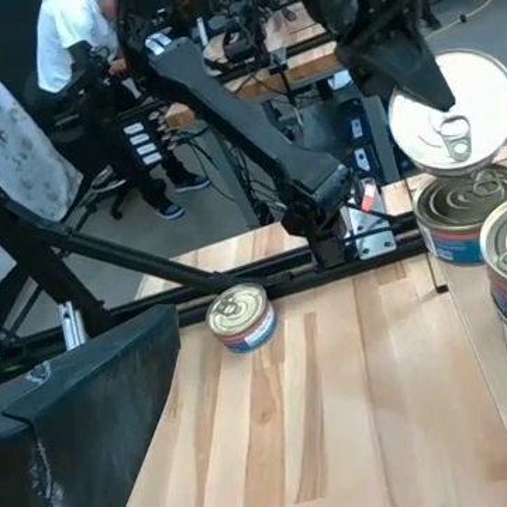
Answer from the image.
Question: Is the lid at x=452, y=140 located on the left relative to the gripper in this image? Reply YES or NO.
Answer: NO

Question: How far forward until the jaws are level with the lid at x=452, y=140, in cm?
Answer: approximately 23cm

